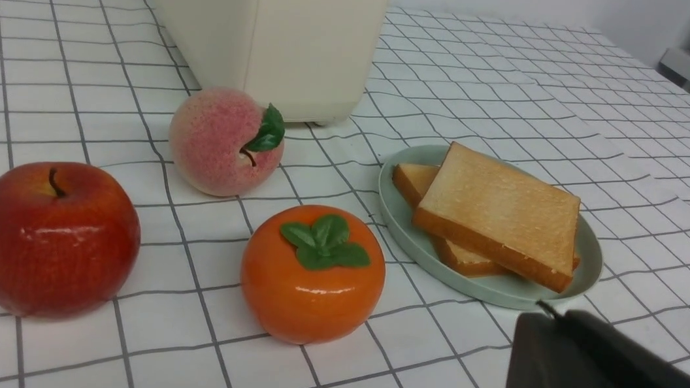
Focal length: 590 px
Query: the depth at pixel x=497, y=103? [mm]
Result: ~710 mm.
Query: Is the plate at x=406, y=225 or pixel x=492, y=91 the nearer one?
Result: The plate at x=406, y=225.
Query: depth from camera for pixel x=270, y=280
[mm]
Result: ~300 mm.
